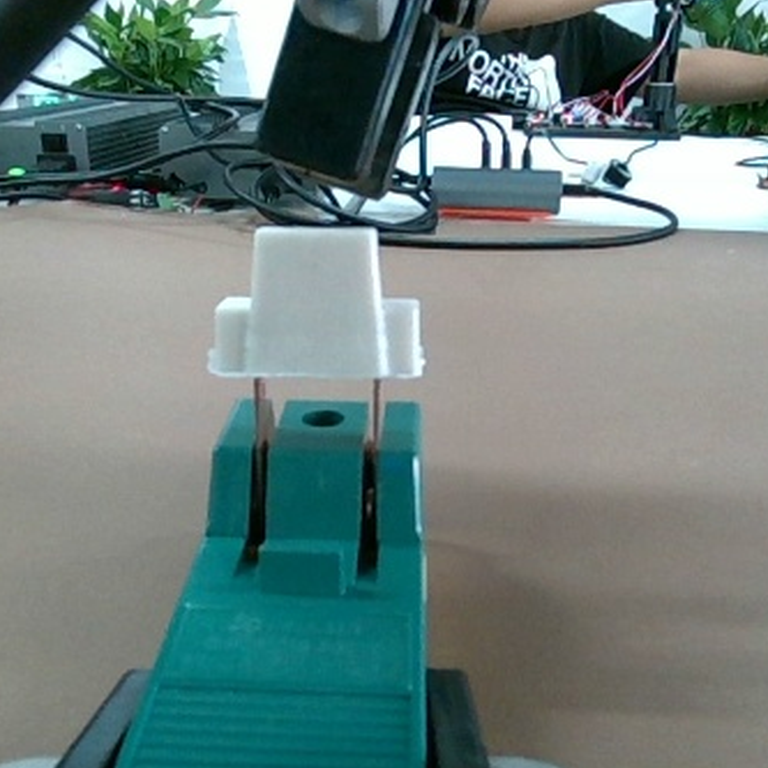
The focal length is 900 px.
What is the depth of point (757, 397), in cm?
32.7
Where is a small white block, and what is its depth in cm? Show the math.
Location: (312, 307)
Opposite edges: (222, 303), (416, 303)
Size in the image = 416 - 222 = 194 px
True size ≈ 3.8 cm
Depth = focal length * true size / size in the image = 900 * 3.8 / 194 = 17.6 cm
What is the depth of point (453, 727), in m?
0.14
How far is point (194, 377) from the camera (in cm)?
34.3
